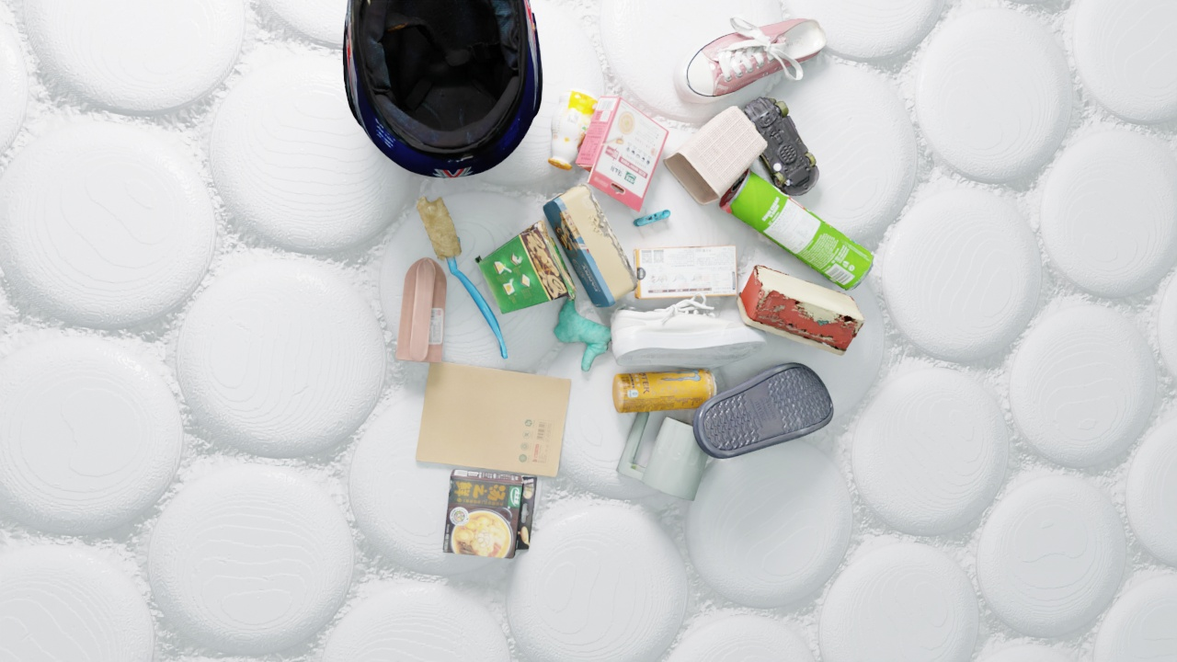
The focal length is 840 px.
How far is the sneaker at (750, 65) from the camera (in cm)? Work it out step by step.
Opposite edges: (675, 76), (825, 35)
Real size parallel to the image plane ≈ 22.3 cm
Size in the image = √((825 − 675)² + (76 − 35)²) = 156 px
Distance from the camera = focal length × real size ÷ size in the image = 840 × 22.3 ÷ 156 = 120.1 cm
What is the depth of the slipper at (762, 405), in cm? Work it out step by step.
Opposite edges: (693, 434), (827, 389)
Real size parallel to the image plane ≈ 20.8 cm
Size in the image = √((827 − 693)² + (434 − 389)²) = 141 px
Distance from the camera = focal length × real size ÷ size in the image = 840 × 20.8 ÷ 141 = 123.9 cm
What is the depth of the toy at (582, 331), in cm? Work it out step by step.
Opposite edges: (559, 311), (607, 350)
Real size parallel to the image plane ≈ 9.0 cm
Size in the image = √((607 − 559)² + (350 − 311)²) = 62 px
Distance from the camera = focal length × real size ÷ size in the image = 840 × 9.0 ÷ 62 = 121.9 cm
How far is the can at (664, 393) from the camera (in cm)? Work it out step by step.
Opposite edges: (612, 393), (716, 388)
Real size parallel to the image plane ≈ 15.2 cm
Size in the image = √((716 − 612)² + (393 − 388)²) = 104 px
Distance from the camera = focal length × real size ÷ size in the image = 840 × 15.2 ÷ 104 = 122.8 cm
